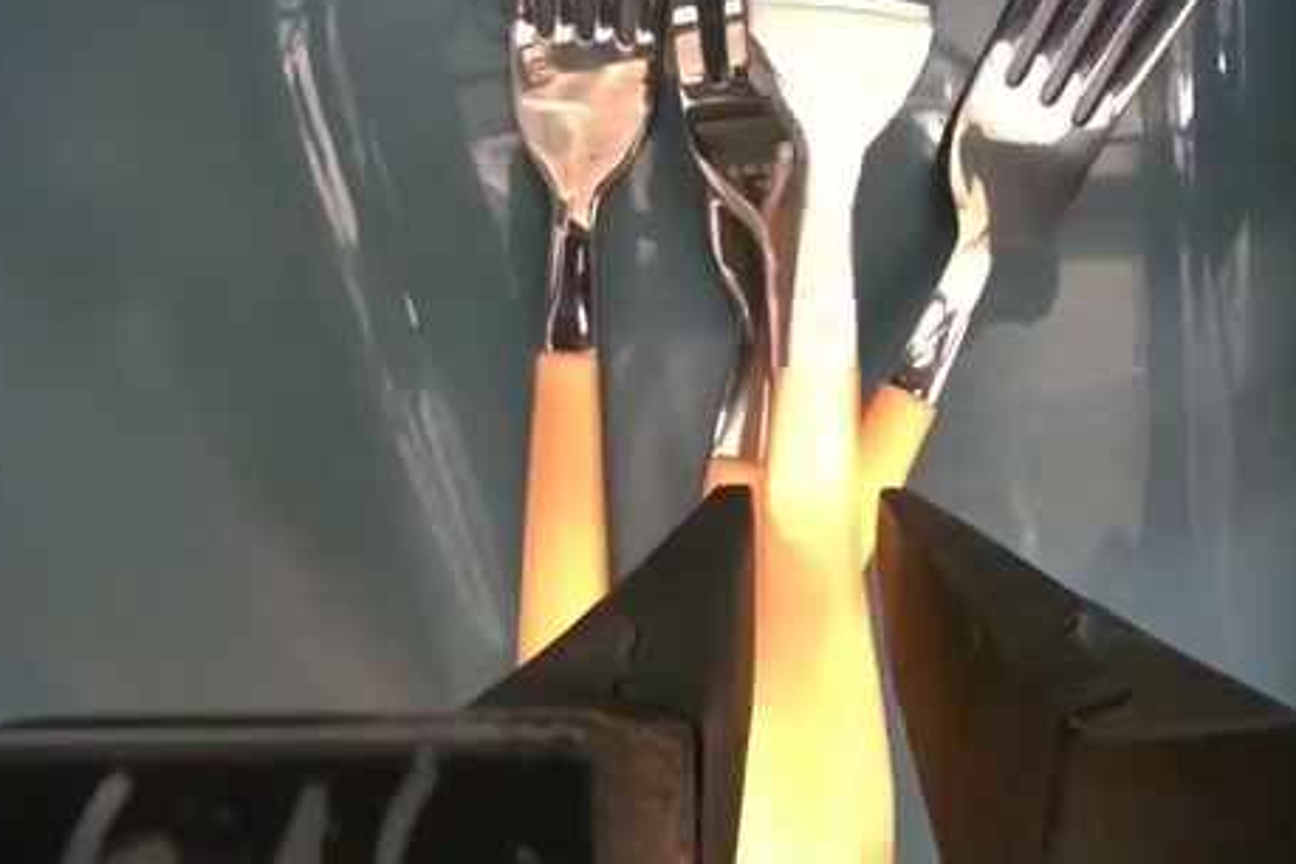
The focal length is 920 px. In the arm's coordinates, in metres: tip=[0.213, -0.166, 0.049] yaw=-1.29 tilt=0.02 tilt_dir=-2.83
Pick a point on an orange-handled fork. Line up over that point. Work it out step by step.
Orange-handled fork: pixel (808, 184)
Going straight down, the gripper lands at: (818, 523)
Error right in the image ≈ -0.001 m
Error up in the image ≈ 0.037 m
Image right, in the arm's axes = (cos(yaw), sin(yaw)) = (cos(-1.29), sin(-1.29)) = (0.277, -0.961)
Image up, in the arm's axes = (-sin(yaw), cos(yaw)) = (0.961, 0.277)
Move = error right × image right + error up × image up = -0.001 × (0.277, -0.961) + 0.037 × (0.961, 0.277) = (0.035, 0.011) m
Goal = tip + move = (0.213, -0.166) + (0.035, 0.011) = (0.248, -0.155) m
Length of the move = √(0.035² + 0.011²) = 0.037 m
Lined up before moving (within 0.02 m)? 0.037 ≥ 0.02, so no
